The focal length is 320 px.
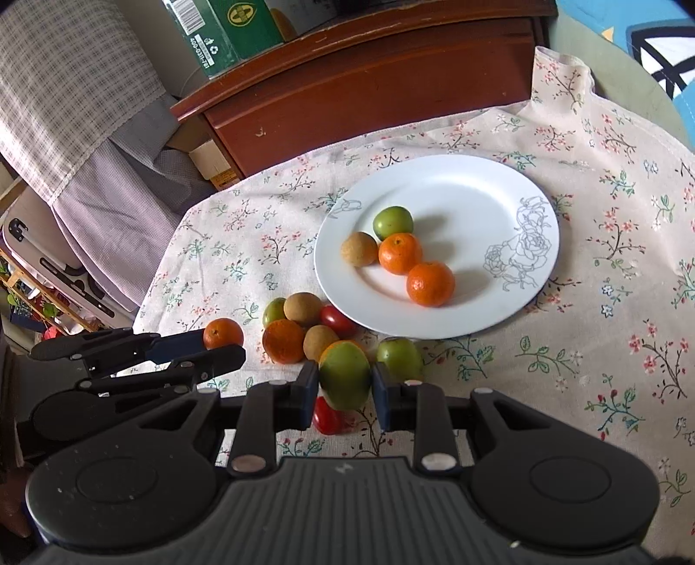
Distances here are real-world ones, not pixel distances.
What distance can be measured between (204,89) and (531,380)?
1.428ft

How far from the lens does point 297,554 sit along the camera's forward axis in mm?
35

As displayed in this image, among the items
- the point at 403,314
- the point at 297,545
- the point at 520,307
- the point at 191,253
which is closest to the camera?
the point at 297,545

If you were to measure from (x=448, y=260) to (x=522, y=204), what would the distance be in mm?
84

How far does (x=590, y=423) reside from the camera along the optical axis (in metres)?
0.13

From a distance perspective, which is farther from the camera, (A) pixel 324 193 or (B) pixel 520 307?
(A) pixel 324 193

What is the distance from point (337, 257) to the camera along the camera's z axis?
270 millimetres

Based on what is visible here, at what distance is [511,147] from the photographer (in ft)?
0.95

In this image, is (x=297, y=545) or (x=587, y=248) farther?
(x=587, y=248)

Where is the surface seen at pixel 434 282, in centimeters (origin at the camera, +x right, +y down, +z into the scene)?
(5.8, -0.7, 20.1)

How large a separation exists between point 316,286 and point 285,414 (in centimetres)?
18.6

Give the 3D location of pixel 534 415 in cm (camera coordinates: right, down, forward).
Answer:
(5.0, 3.2, 6.9)

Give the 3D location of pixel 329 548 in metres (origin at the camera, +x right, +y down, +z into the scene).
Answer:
(-0.002, 0.038, 0.037)

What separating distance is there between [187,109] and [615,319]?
488 mm

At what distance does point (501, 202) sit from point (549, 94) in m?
0.17

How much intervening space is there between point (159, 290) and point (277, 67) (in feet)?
1.01

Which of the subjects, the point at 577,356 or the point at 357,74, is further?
the point at 357,74

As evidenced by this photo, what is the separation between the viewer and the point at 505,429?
0.06 metres

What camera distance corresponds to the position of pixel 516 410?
0.242ft

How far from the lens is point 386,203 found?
297 mm

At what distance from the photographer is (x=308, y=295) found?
0.25 m

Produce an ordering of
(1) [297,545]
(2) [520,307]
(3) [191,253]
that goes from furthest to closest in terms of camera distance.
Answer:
(3) [191,253]
(2) [520,307]
(1) [297,545]

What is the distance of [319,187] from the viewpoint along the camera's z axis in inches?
14.44
